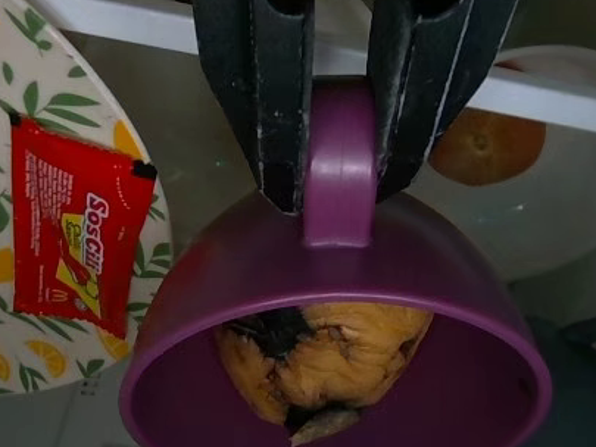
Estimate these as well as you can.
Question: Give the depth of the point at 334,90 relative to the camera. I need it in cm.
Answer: The camera is 9.0 centimeters from the point at 334,90.

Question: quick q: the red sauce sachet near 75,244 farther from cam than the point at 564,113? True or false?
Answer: true

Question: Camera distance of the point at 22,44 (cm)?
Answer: Roughly 13.8 centimeters.

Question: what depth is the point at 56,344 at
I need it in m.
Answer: Estimated at 0.223 meters.

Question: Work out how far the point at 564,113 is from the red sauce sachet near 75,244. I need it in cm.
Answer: Roughly 14.7 centimeters.

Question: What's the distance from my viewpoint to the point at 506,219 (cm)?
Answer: It's 37.3 centimeters away.

